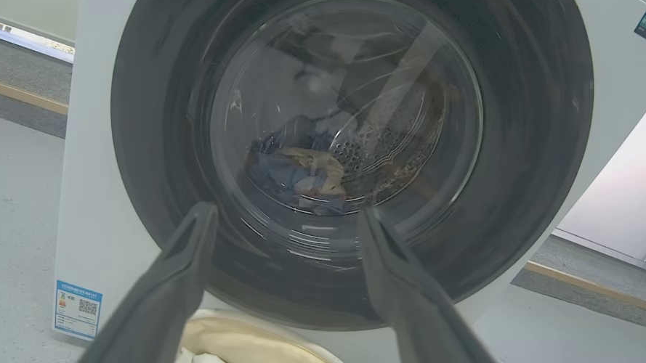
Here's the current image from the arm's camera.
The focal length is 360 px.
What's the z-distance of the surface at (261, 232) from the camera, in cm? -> 46.5 centimeters
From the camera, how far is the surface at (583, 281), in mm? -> 1373 millimeters
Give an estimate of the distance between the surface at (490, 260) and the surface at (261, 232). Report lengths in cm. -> 28.1 centimeters
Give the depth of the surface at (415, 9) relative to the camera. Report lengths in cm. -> 36.0 centimeters
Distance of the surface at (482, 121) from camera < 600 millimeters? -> yes
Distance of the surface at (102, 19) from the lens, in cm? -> 32.7 centimeters
